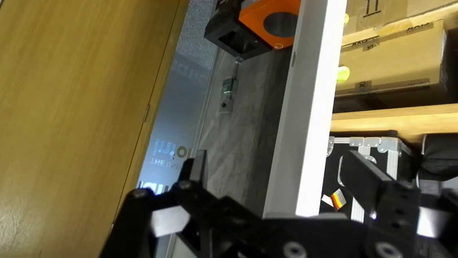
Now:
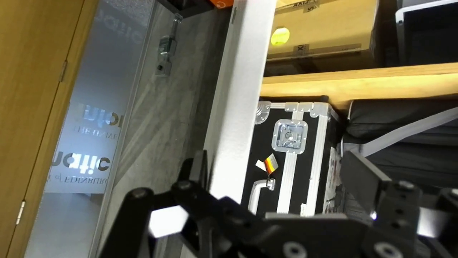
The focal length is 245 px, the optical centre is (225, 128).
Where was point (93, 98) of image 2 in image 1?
[167, 134]
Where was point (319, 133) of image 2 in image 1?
[389, 168]
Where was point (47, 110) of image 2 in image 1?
[133, 146]
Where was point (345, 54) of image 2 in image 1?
[412, 89]
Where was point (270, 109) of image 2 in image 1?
[334, 144]
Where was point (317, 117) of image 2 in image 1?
[386, 152]
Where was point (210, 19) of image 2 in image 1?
[268, 60]
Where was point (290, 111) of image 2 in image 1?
[356, 146]
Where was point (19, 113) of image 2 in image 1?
[114, 149]
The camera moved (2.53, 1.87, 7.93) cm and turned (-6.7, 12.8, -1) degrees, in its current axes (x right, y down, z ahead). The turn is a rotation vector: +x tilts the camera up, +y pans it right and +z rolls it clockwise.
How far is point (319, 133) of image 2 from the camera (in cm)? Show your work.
Match in image 1: (389, 168)
Lens distortion: small
With the camera's turn undone = (389, 168) rotated by (6.7, -12.8, 1) degrees = (317, 138)
Parallax in y = 138 − 133 = 5 px, too small to triangulate
Depth ≈ 69.4 cm
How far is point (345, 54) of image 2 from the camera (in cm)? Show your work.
Match in image 1: (412, 89)
Lens distortion: small
With the camera's turn undone = (412, 89) rotated by (6.7, -12.8, 1) degrees = (341, 68)
Parallax in y = 68 − 54 = 14 px
Pixels from centre = 68 − 128 = -60 px
Depth = (focal length × move down − pixels from centre × move ahead) ÷ parallax = (245 × 1.87 − (-60) × 7.93) ÷ 14 = (458.15 − (-475.8)) ÷ 14 = 933.95 ÷ 14 = 66.7 cm
